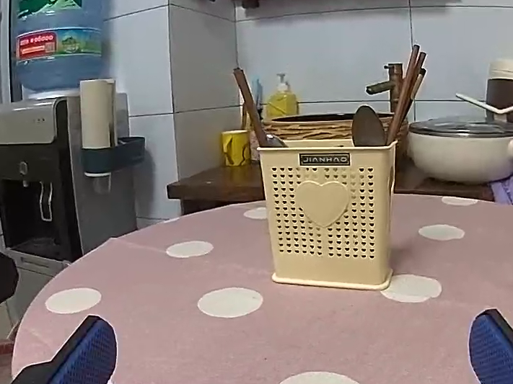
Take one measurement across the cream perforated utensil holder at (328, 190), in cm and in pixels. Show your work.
Physical span ≈ 13.1 cm
Edges: (268, 211), (390, 215)
Span in the image = √((390 − 268)² + (215 − 211)²) = 122 px
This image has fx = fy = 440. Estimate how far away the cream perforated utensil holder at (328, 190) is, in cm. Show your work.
Distance from the camera = focal length × physical span / span in the image = 440 × 13.1 / 122 = 47.2 cm
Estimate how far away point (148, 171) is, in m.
1.21
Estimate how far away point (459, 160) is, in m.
0.90
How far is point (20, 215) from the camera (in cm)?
108.5
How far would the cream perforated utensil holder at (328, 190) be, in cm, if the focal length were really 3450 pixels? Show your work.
Distance from the camera = focal length × physical span / span in the image = 3450 × 13.1 / 122 = 370.5 cm
